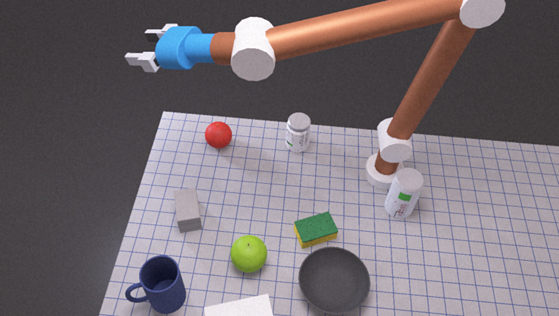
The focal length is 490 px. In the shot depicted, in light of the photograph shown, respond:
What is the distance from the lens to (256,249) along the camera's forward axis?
1024mm

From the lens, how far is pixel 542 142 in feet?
6.951

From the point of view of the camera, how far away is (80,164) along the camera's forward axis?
197.2cm

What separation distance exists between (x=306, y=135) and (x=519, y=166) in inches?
21.86

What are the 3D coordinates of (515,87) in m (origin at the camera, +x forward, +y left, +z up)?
(2.320, -1.111, 0.330)

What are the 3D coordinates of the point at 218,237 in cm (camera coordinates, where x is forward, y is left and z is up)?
(111.5, 13.8, -18.1)

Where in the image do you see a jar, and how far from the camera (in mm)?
[298,132], 1210 mm

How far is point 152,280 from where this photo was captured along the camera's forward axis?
101.3cm

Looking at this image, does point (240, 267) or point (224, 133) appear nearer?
point (240, 267)

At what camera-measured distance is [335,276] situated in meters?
1.063

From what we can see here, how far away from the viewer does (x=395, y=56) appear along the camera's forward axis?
2426mm

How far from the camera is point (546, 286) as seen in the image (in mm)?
1070

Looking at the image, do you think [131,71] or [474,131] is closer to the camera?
[474,131]

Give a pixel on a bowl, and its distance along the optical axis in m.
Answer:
[334,280], 1.057 m

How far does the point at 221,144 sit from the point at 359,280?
1.544 feet

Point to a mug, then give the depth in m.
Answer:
[160,279], 1.035 m

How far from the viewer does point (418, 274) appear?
1.076 metres

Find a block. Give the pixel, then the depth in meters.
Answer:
[187,210], 1.093 meters

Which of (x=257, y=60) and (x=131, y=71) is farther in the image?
(x=131, y=71)

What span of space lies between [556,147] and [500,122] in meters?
0.914

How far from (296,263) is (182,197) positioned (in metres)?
0.295
